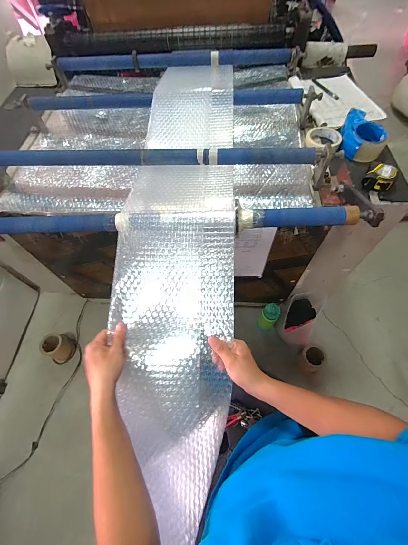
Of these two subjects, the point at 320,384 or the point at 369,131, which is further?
the point at 320,384

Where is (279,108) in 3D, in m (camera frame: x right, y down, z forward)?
(0.246, -0.533, 0.809)

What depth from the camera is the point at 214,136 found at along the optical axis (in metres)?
0.651

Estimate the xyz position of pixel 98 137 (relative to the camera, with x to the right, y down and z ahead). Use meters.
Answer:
(-0.336, -0.429, 0.791)

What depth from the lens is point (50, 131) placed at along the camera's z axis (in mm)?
822

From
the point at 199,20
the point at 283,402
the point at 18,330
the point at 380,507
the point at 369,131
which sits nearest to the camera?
the point at 380,507

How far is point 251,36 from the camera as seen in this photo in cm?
88.8

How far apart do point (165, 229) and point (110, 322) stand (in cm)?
20.4

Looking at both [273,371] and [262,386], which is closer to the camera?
[262,386]

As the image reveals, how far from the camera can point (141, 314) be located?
1.505 feet

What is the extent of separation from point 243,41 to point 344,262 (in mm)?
870

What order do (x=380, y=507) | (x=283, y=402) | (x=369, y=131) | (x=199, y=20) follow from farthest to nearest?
1. (x=199, y=20)
2. (x=369, y=131)
3. (x=283, y=402)
4. (x=380, y=507)

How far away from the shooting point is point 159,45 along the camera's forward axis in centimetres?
93.5

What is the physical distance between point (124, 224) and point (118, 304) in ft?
0.518

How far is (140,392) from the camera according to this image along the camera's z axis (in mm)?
434

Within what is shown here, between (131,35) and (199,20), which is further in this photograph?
(199,20)

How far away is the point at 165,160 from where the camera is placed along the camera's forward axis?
0.599 metres

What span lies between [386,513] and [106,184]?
776mm

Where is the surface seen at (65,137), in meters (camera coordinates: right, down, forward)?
(-0.438, -0.429, 0.788)

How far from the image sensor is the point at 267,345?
46.30 inches

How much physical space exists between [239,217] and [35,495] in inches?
52.48

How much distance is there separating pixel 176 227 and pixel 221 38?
2.861 feet

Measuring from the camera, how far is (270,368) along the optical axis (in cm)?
116.1
